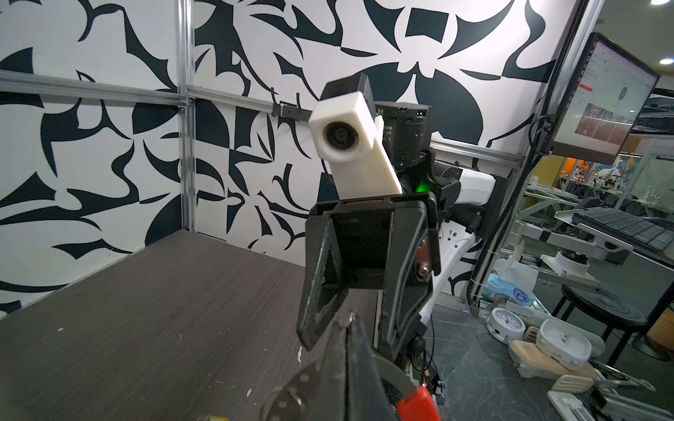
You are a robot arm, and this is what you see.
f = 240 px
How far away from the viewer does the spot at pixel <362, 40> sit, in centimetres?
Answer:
63.9 cm
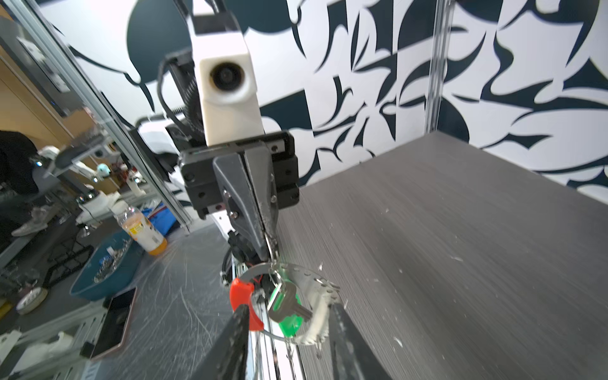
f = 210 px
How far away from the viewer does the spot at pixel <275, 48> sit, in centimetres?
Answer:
60.8 cm
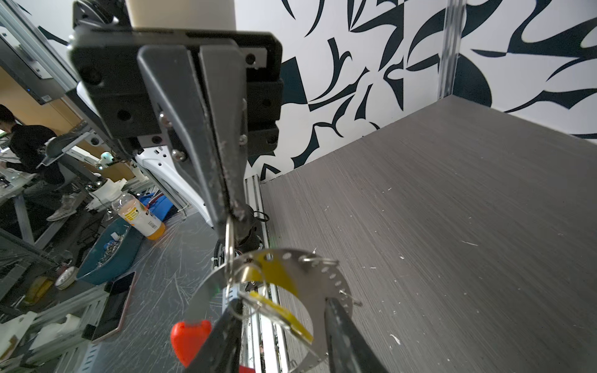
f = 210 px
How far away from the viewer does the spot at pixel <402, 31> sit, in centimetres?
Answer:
62.2 cm
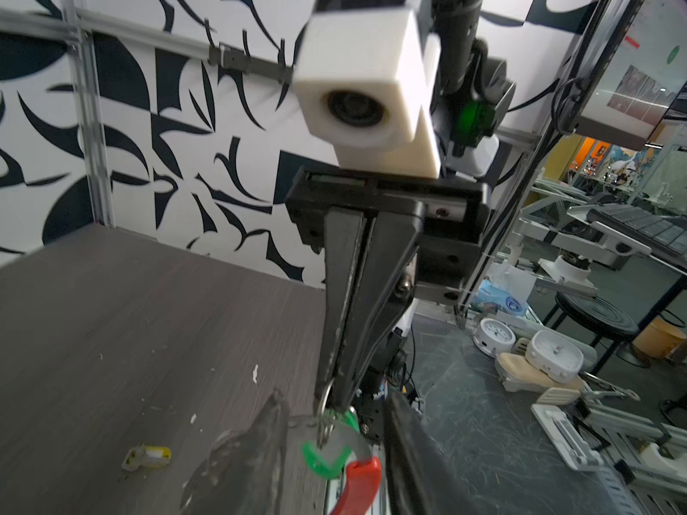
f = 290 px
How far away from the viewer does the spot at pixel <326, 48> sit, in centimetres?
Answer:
7.4 cm
